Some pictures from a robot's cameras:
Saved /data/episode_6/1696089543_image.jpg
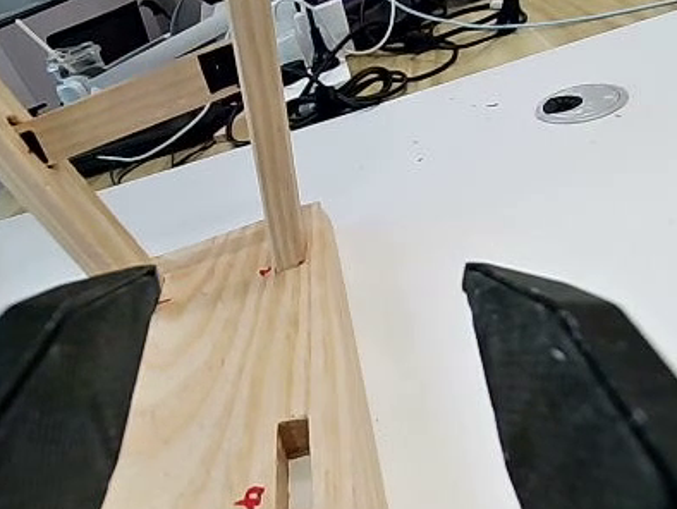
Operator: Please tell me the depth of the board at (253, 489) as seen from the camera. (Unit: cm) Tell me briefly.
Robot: Roughly 18.0 cm.
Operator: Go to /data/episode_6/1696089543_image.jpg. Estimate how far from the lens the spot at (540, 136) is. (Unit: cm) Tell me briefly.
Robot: Looks like 36.1 cm.
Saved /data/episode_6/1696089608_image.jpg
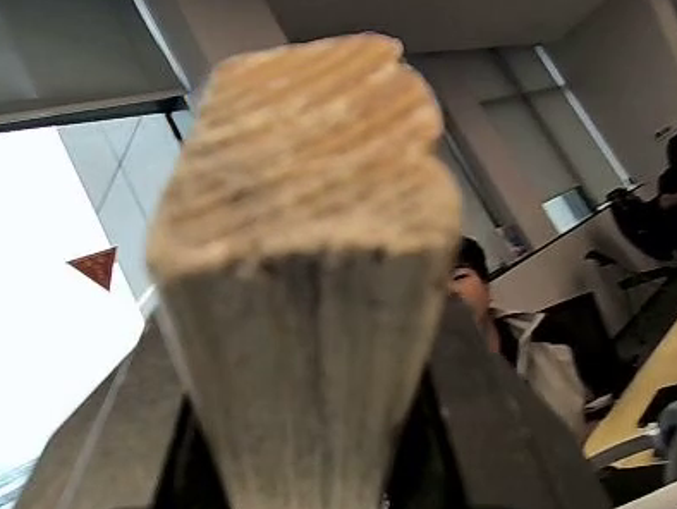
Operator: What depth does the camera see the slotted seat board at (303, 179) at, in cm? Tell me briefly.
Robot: 5.9 cm, roughly.
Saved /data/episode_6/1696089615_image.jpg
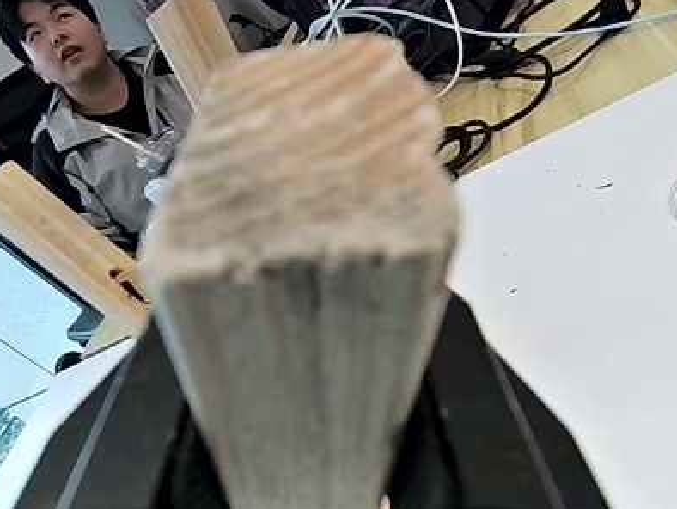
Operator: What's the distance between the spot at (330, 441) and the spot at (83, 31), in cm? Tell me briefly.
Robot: 124.9 cm or so.
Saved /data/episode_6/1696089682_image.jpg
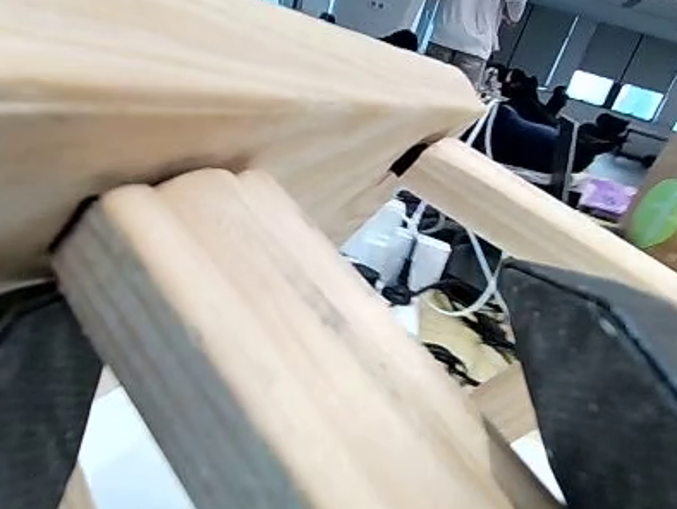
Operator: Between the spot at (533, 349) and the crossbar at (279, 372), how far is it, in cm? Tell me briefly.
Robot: ~4.7 cm
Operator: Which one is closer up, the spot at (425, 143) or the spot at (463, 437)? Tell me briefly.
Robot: Going with the spot at (463, 437).
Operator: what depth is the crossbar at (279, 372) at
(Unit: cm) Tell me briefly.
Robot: Depth: 6.2 cm.
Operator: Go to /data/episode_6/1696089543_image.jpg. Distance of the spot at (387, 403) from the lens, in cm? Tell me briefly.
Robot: 22.4 cm, roughly.
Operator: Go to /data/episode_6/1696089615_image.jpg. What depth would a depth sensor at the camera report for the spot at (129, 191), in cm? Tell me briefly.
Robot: 112.9 cm, roughly.
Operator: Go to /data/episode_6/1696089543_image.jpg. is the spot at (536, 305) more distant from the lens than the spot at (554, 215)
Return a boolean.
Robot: false
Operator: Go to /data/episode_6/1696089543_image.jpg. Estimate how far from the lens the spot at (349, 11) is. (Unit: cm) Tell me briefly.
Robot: Roughly 68.3 cm from the viewpoint.
